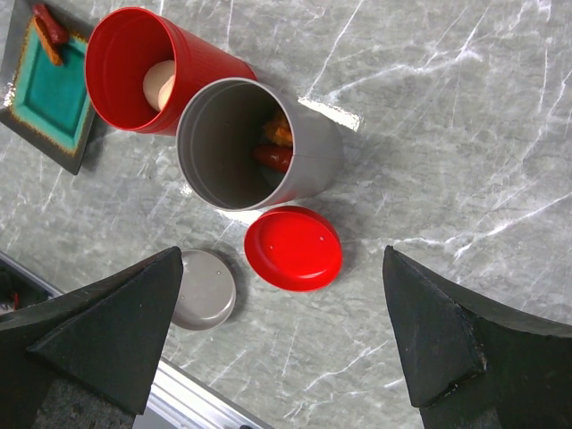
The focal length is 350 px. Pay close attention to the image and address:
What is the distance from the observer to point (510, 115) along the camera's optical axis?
13.20 inches

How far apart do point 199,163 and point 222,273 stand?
0.648 feet

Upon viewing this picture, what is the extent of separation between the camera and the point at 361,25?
1.227 feet

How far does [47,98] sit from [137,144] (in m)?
0.18

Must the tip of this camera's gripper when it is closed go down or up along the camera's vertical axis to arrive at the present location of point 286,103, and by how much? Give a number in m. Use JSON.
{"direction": "up", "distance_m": 0.101}

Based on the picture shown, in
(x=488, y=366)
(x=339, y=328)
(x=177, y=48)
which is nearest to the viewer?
(x=488, y=366)

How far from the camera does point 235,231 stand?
460 mm

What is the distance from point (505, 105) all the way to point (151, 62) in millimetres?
366

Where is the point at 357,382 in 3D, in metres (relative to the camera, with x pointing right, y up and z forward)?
(0.078, -0.206, 0.424)

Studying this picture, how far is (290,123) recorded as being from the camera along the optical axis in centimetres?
25.2

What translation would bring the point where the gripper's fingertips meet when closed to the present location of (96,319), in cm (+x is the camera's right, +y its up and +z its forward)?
(-4.4, -0.8, -6.1)

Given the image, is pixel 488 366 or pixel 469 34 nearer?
pixel 488 366

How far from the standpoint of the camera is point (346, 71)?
0.39 metres

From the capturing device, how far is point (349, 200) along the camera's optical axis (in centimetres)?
40.2

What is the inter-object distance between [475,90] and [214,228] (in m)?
0.34

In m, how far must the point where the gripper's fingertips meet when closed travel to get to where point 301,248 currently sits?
0.26

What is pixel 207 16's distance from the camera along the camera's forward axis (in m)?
0.44

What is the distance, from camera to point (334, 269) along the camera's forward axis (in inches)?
15.65

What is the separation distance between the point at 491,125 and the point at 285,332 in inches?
13.12

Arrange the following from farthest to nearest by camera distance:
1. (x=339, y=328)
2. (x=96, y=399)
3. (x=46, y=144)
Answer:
(x=46, y=144)
(x=339, y=328)
(x=96, y=399)

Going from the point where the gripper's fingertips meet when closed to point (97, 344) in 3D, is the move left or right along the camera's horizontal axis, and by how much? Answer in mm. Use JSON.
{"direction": "left", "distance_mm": 44}

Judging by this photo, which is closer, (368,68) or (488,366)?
(488,366)

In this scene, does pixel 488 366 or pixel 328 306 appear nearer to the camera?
pixel 488 366

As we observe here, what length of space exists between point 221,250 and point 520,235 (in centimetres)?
34.7

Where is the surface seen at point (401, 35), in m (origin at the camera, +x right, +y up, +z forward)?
(0.113, 0.183, 0.361)

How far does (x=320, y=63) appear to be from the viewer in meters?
0.39

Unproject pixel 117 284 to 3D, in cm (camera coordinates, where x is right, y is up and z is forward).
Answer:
(-5.1, -2.1, 10.1)
